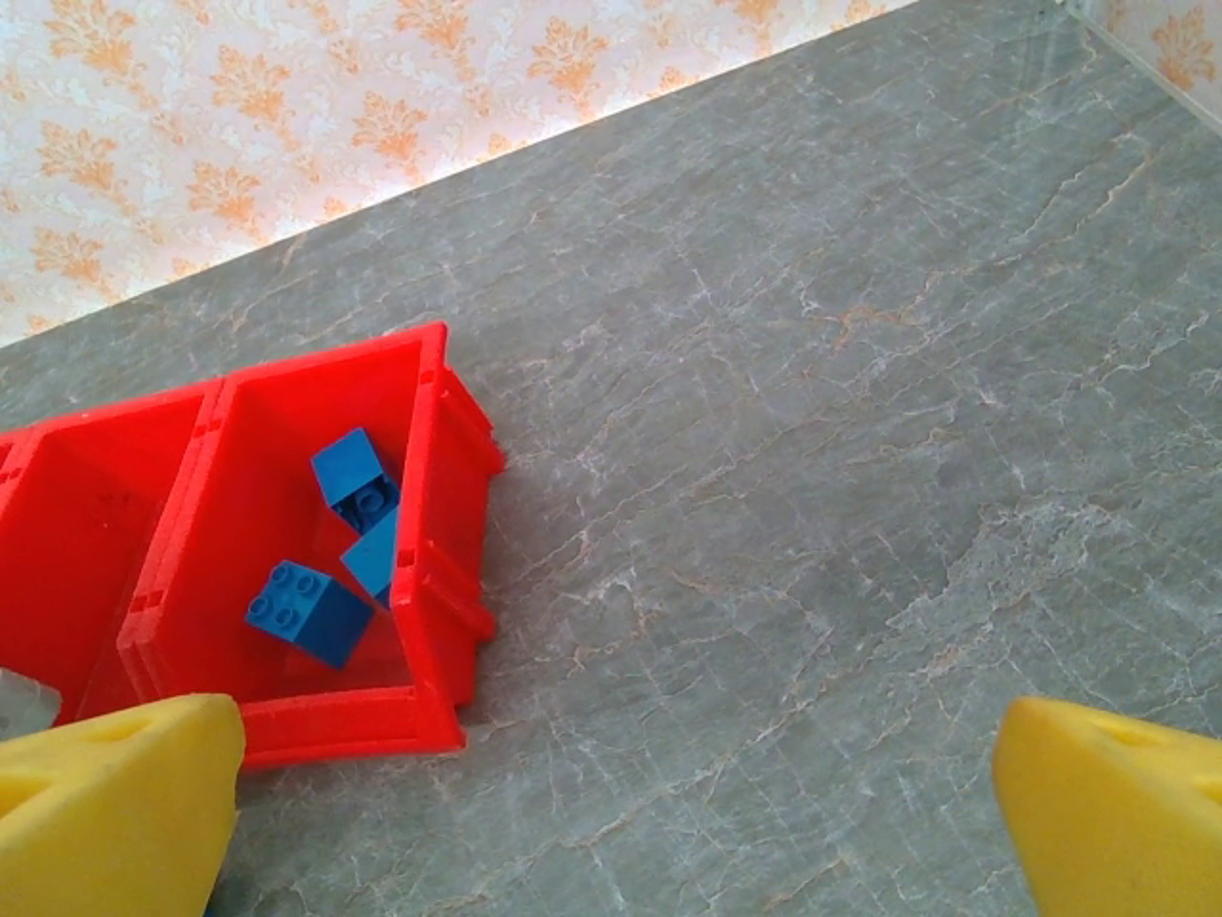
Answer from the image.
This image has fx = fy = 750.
Would the blue brick at pixel [308, 610] make it through a 6 cm-wide passage?
[A] No
[B] Yes
[B]
Tell me how long the blue brick at pixel [308, 610] is, end to end.
[A] 2.3 cm
[B] 4.8 cm
[B]
the depth at the blue brick at pixel [308, 610]?
[A] 32.4 cm
[B] 22.3 cm
[C] 15.3 cm
[A]
